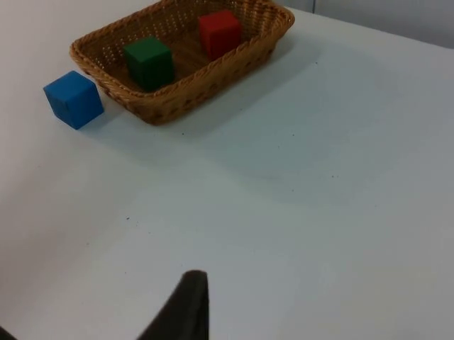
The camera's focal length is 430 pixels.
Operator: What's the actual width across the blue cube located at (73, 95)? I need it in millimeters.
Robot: 68mm
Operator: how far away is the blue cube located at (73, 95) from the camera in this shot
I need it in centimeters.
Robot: 55.9cm
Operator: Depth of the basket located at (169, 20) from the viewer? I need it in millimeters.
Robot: 689mm
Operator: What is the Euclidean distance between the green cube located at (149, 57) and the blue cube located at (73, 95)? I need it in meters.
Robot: 0.112m
